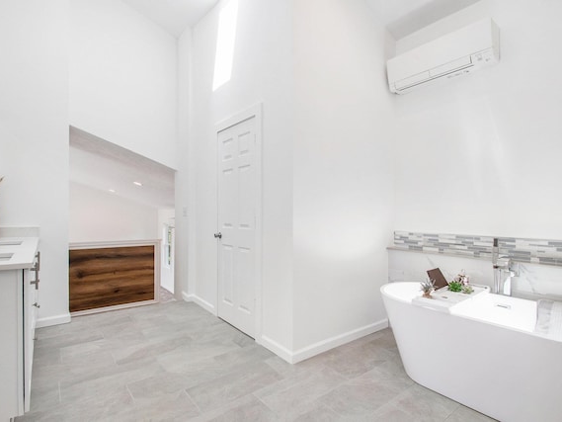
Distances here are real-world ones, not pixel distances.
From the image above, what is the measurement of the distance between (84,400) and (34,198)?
218 centimetres

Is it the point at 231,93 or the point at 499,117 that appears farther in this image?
the point at 231,93

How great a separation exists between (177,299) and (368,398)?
2.97 m

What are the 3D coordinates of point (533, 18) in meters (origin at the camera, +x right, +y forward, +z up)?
(1.92, 2.36, 1.46)

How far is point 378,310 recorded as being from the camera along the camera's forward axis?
3.13 meters

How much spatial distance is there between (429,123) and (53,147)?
375 cm

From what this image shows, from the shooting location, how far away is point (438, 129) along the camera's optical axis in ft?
9.67

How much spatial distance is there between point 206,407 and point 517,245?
2.49 m

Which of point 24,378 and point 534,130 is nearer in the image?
point 24,378

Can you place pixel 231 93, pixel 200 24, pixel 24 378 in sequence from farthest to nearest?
pixel 200 24
pixel 231 93
pixel 24 378

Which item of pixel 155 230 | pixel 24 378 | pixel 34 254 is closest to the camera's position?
pixel 24 378

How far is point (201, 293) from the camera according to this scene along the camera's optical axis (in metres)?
3.89

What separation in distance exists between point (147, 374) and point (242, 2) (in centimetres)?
330

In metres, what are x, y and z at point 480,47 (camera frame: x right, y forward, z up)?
(1.58, 2.48, 1.29)

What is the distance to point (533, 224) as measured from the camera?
2.36 meters

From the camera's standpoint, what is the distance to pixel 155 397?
2.04 m

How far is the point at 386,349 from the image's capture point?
267cm

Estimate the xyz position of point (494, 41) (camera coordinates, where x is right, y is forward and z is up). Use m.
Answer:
(1.67, 2.44, 1.33)

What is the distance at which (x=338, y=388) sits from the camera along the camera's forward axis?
2.10 meters

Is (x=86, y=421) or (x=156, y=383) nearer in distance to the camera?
(x=86, y=421)

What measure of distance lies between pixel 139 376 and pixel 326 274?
5.10 ft

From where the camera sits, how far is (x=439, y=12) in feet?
9.38

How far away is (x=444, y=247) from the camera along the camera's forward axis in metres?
2.89
